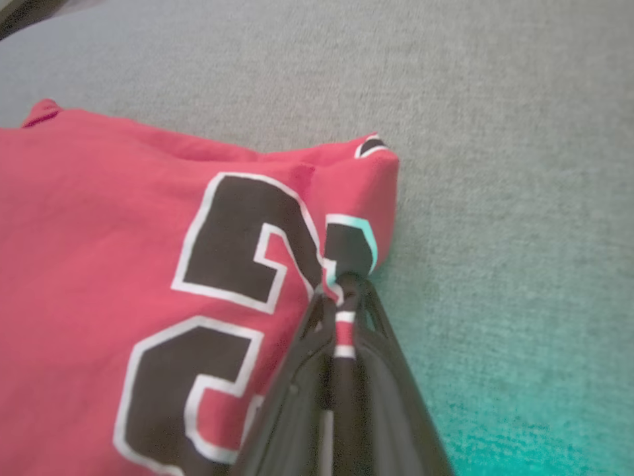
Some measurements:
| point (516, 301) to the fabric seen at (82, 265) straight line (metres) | 0.128 |
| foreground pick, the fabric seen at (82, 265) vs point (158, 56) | fabric seen at (82, 265) |
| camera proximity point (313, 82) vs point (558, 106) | point (558, 106) |
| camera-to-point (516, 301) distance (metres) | 0.089 |
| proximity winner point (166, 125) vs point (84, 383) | point (84, 383) |
